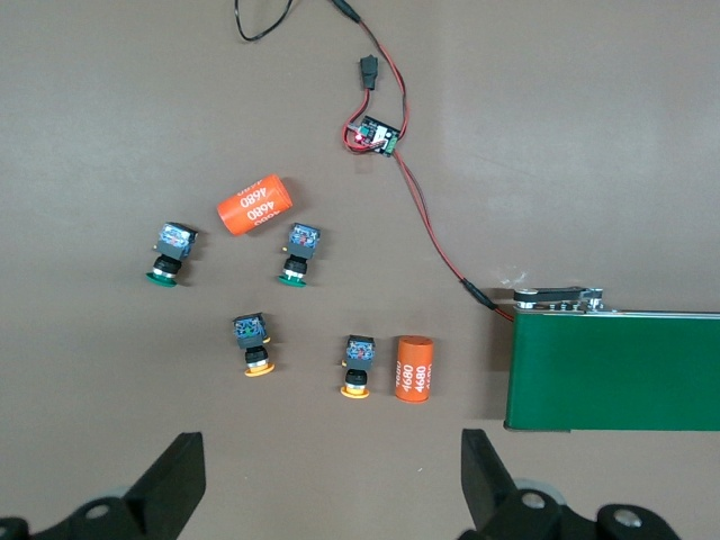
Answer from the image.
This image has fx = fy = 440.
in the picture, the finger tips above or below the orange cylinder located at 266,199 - Below
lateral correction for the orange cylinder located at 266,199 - Left
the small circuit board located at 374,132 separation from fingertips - 17.6 in
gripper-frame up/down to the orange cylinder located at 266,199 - Up 4.7 in
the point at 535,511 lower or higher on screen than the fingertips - Lower
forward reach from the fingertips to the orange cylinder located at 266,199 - 14.4 in
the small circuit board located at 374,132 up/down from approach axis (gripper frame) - Up 8.1 in
